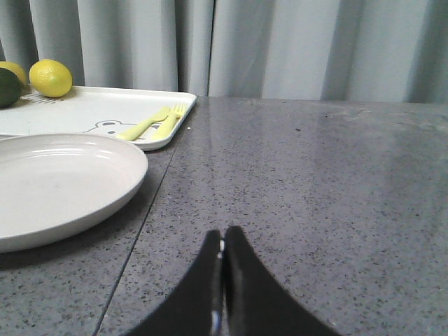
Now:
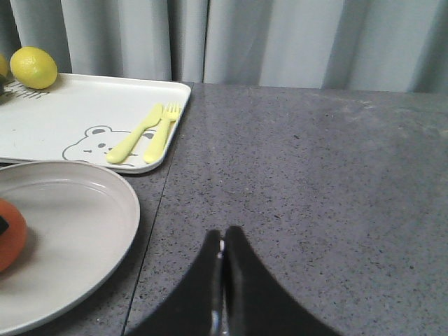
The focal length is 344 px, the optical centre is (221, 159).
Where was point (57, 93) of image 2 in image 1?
[71, 100]
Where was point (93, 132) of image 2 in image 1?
[103, 124]
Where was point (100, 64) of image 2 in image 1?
[112, 79]
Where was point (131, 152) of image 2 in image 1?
[139, 137]
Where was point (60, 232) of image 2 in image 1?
[69, 189]
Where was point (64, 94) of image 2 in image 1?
[77, 100]
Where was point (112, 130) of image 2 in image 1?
[121, 123]
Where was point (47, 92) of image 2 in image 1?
[62, 100]
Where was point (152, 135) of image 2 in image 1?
[158, 126]
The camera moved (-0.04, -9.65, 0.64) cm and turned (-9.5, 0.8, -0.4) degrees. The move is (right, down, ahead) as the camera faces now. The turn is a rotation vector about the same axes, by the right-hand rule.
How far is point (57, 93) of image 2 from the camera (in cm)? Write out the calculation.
Match in image 1: (71, 100)
Lens distortion: small
Corrected for the turn = (71, 100) rotated by (9.5, -0.8, 0.4) degrees = (59, 37)
Shift in y = 37 - 93 = -56 px
Pixels from centre = 37 - 159 = -122 px
Depth = (focal length * move down - pixels from centre * move ahead) / shift = (344 * (-9.65) - (-122) * 0.64) / (-56) = (-3319.6 - (-78.08)) / (-56) = -3241.52 / (-56) = 57.9 cm
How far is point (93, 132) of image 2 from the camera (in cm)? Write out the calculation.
Match in image 1: (103, 124)
Lens distortion: small
Corrected for the turn = (103, 124) rotated by (9.5, -0.8, 0.4) degrees = (94, 64)
Shift in y = 64 - 132 = -68 px
Pixels from centre = 64 - 159 = -95 px
Depth = (focal length * move down - pixels from centre * move ahead) / shift = (344 * (-9.65) - (-95) * 0.64) / (-68) = (-3319.6 - (-60.8)) / (-68) = -3258.8 / (-68) = 47.9 cm
